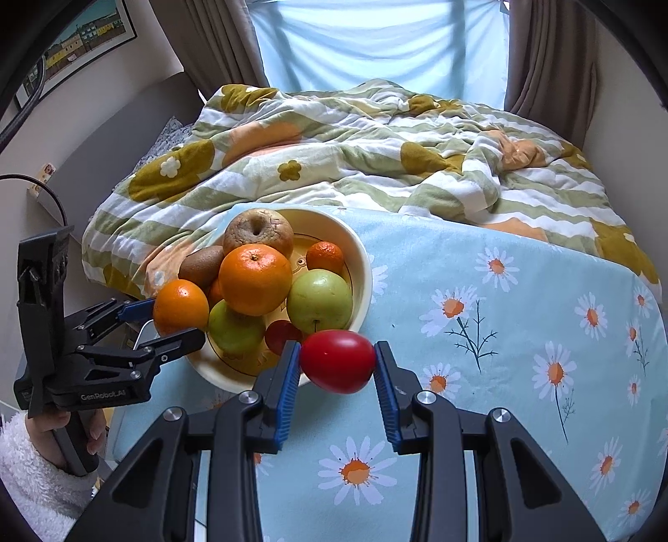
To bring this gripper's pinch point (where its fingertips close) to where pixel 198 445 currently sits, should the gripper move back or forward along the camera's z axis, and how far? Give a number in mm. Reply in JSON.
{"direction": "back", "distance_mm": 69}

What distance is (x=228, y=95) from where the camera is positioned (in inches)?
29.86

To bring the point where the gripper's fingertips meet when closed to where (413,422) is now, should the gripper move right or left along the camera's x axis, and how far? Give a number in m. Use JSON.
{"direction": "right", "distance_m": 0.024}

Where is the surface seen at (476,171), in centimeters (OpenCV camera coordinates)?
(32.9, -26.4, 48.2)

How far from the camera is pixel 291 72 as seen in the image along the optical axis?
107.3cm

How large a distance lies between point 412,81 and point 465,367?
141.0 centimetres

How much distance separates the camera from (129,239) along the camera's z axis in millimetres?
613

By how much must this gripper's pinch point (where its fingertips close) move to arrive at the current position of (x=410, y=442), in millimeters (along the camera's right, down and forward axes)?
(21, 9, -67)

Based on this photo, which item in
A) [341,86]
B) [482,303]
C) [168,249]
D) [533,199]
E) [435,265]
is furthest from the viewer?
[341,86]

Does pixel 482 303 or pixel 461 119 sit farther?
pixel 461 119

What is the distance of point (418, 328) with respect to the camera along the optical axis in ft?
0.72

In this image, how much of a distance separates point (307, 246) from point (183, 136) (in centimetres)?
112.7

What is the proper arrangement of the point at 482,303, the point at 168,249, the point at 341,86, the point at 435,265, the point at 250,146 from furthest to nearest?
the point at 341,86 → the point at 250,146 → the point at 168,249 → the point at 435,265 → the point at 482,303

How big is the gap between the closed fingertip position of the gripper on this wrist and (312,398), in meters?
0.10

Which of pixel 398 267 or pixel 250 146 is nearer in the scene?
pixel 398 267

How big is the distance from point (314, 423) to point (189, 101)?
1.65 metres

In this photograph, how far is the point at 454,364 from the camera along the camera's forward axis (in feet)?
0.65

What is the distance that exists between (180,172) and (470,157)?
867mm

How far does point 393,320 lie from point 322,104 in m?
0.79

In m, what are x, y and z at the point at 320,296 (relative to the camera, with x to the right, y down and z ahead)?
(-0.011, 0.009, 0.193)

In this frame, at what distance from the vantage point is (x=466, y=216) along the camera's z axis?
0.46 m

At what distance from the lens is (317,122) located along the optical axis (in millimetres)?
718

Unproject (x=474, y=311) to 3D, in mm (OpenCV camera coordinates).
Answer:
(134, 25, 218)

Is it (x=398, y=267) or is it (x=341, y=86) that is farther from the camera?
(x=341, y=86)

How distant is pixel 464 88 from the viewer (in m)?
0.91

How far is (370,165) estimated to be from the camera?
61.2cm

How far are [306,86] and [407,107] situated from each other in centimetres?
73.6
